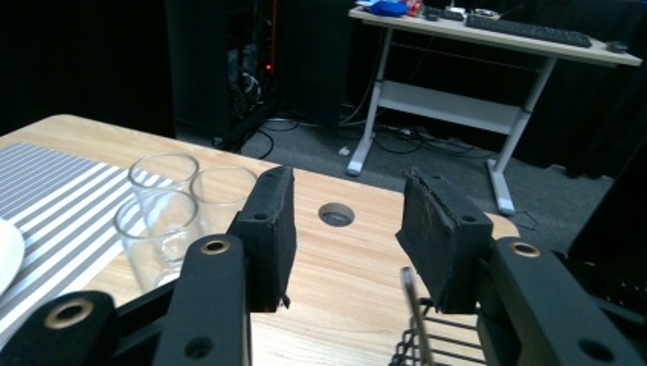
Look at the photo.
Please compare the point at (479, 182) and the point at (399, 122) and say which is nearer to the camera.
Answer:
the point at (479, 182)
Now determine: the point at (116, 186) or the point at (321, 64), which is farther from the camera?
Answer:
the point at (321, 64)
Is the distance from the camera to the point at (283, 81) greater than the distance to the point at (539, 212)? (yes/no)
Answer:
yes
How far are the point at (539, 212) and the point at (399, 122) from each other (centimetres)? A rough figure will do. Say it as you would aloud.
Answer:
ninety-five centimetres
